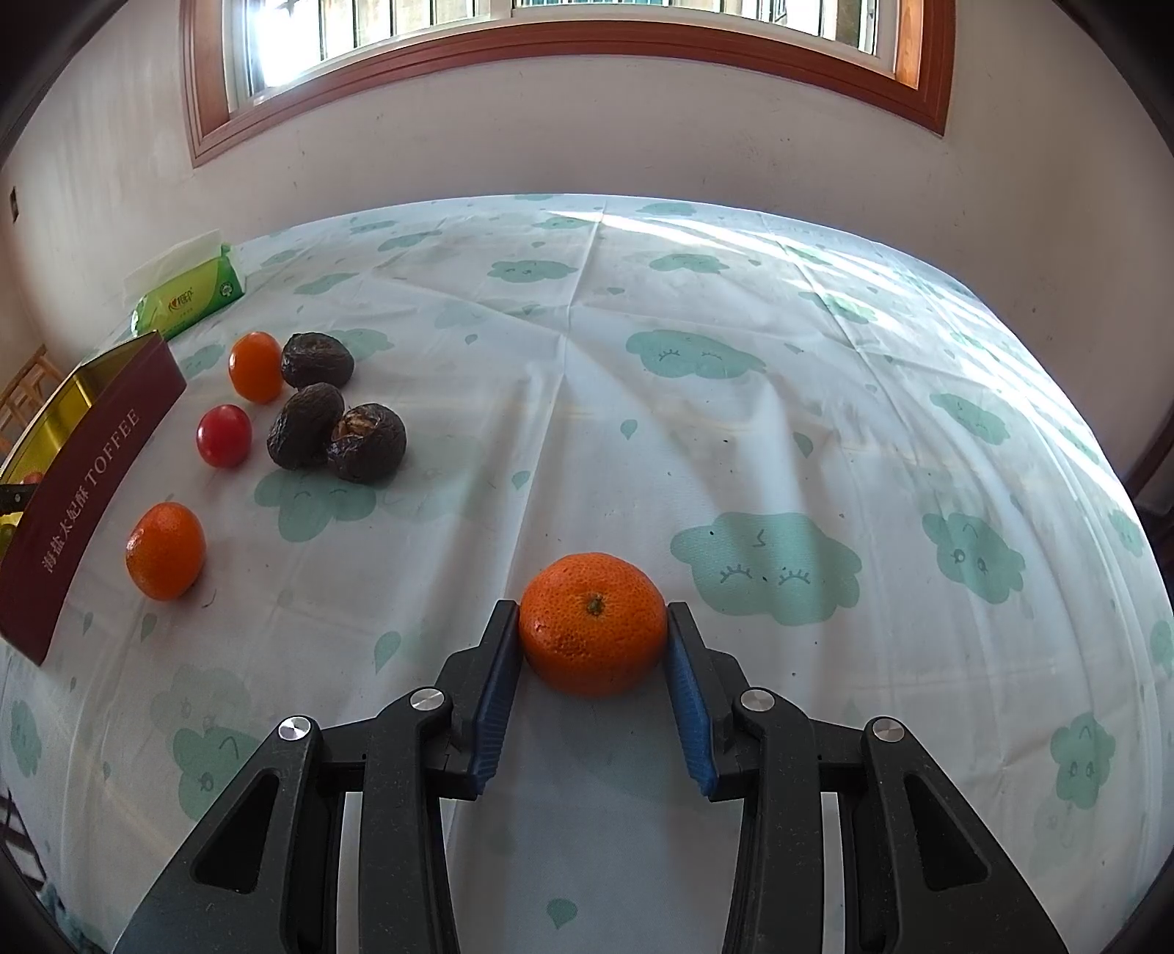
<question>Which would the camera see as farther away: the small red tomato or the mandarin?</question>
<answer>small red tomato</answer>
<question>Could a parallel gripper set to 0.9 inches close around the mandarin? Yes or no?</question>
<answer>no</answer>
